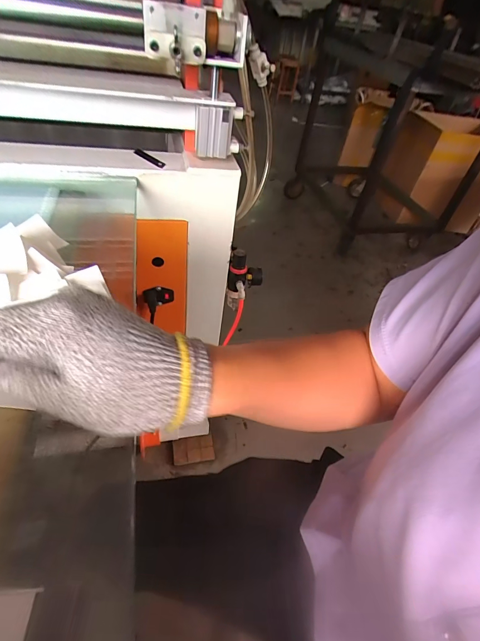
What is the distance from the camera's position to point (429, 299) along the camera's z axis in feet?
0.855

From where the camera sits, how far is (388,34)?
71.90 inches

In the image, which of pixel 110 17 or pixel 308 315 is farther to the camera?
pixel 308 315

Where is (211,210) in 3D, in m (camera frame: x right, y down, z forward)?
(-0.047, -0.185, 0.577)

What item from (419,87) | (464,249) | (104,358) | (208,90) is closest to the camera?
(104,358)

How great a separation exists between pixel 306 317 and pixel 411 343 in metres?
1.416

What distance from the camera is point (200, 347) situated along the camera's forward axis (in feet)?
0.685

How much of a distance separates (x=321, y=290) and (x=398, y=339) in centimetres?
153.3

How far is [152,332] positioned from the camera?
19.4 cm

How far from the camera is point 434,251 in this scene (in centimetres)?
244.6

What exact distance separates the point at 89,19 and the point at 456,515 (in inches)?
18.11

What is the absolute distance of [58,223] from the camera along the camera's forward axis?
526 mm

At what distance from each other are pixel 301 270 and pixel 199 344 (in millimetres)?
1663

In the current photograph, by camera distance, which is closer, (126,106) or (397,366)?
(397,366)

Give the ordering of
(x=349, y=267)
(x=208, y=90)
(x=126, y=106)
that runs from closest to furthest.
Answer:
1. (x=126, y=106)
2. (x=208, y=90)
3. (x=349, y=267)

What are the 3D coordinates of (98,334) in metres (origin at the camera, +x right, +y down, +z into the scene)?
(-0.069, 0.007, 0.167)

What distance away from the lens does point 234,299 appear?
762mm

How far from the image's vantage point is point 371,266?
83.07 inches

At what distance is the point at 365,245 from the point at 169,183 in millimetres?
1795

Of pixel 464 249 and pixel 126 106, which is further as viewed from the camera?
pixel 126 106

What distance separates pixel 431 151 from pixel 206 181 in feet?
8.129

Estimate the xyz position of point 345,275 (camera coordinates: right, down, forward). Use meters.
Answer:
(0.622, -0.268, 2.021)

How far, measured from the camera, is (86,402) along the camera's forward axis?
0.556 ft
